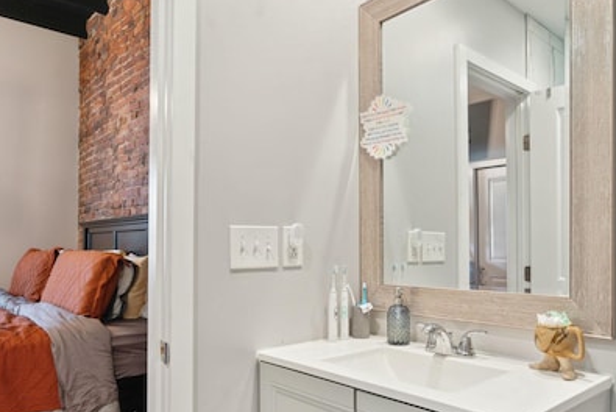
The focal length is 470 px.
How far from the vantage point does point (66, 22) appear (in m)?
4.42

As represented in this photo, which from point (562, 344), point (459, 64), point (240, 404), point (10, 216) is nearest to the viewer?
point (562, 344)

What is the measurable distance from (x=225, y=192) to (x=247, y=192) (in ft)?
0.24

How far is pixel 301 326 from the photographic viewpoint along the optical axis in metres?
1.44

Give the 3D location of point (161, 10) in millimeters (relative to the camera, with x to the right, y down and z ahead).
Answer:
(-398, -523, 1311)

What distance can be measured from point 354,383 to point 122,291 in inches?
75.3

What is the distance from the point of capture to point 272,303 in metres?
1.38

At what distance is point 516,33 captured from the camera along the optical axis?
1.35 meters

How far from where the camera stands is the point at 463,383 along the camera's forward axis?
4.03 ft

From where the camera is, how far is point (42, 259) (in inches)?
130

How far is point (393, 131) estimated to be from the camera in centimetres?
158

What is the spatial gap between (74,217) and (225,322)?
3.61 m

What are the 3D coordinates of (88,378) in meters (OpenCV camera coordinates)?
(-1.03, 0.81, 2.08)

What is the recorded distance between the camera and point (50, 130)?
14.0 feet

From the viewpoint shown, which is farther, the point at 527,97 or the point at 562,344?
the point at 527,97

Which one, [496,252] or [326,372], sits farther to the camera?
[496,252]

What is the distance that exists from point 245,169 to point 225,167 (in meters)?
0.07

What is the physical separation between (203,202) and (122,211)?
96.4 inches

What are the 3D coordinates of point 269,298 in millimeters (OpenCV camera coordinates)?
(-118, 281, 1373)

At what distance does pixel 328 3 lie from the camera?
1.63 meters

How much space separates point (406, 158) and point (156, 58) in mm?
825

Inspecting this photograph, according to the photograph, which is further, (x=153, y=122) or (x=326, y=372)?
(x=153, y=122)

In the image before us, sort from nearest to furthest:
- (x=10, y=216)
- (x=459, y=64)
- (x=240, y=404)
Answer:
(x=240, y=404), (x=459, y=64), (x=10, y=216)
